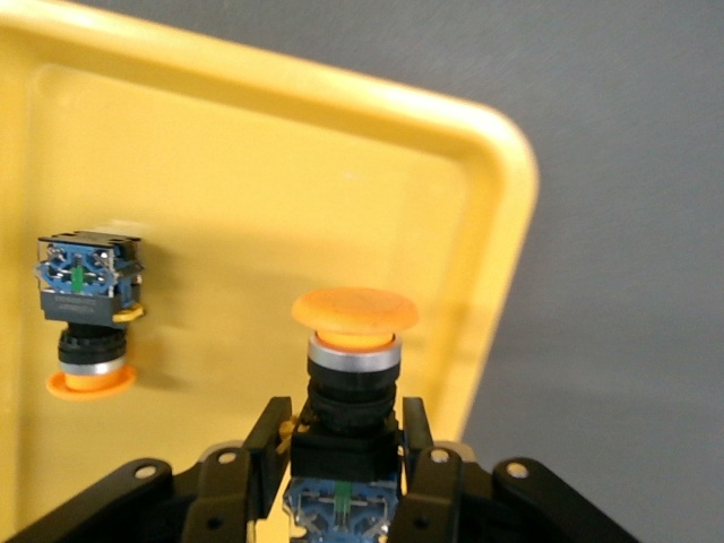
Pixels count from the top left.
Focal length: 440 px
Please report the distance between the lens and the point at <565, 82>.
around 20.9 centimeters
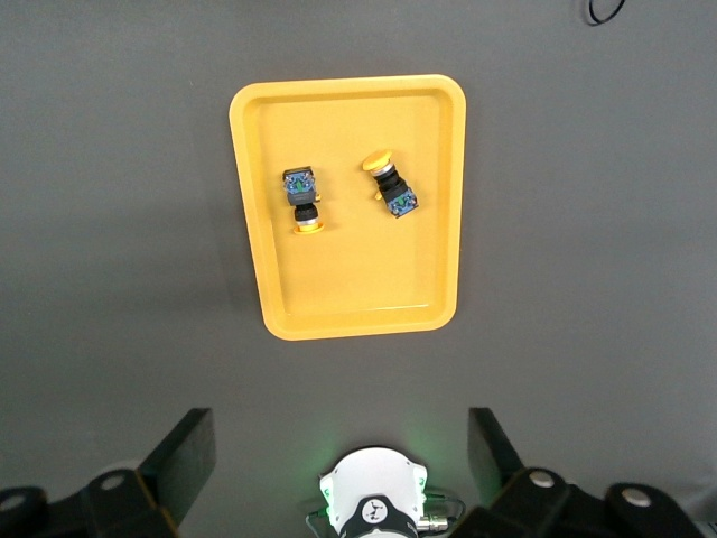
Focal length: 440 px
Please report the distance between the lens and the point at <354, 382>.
around 68.0 centimeters
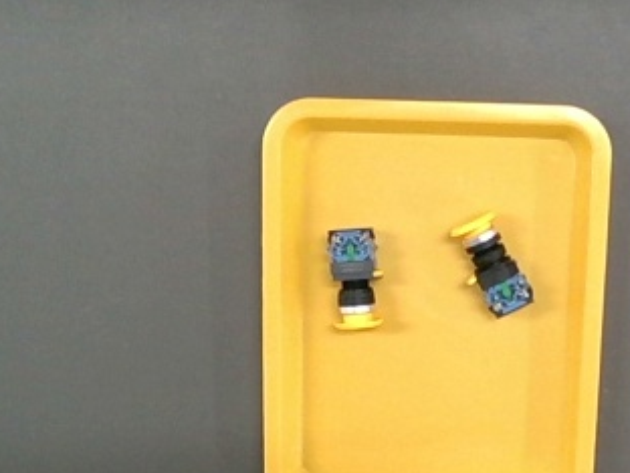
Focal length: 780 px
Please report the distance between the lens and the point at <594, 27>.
around 58.7 centimeters
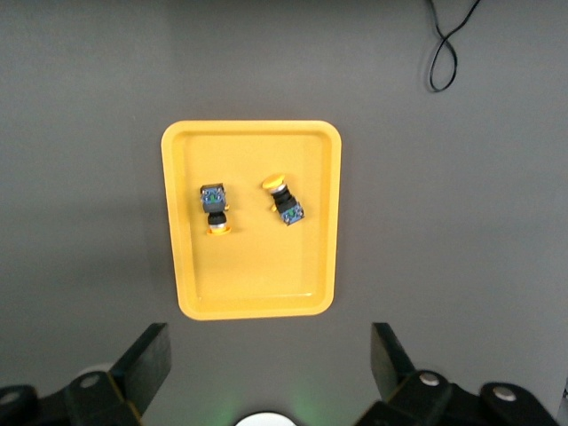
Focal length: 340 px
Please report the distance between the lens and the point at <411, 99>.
around 53.2 centimeters
